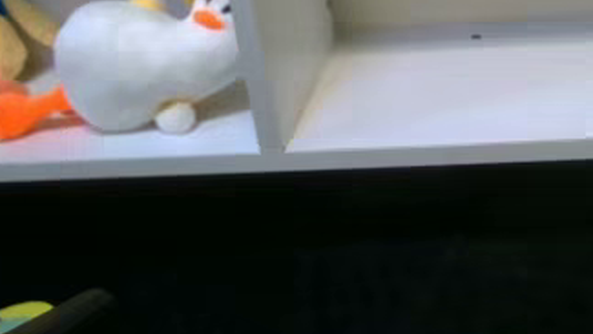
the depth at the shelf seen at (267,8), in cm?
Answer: 31.1
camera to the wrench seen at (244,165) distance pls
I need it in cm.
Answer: not in the image
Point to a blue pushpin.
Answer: blue pushpin not visible
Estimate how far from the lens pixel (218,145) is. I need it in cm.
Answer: 34.5
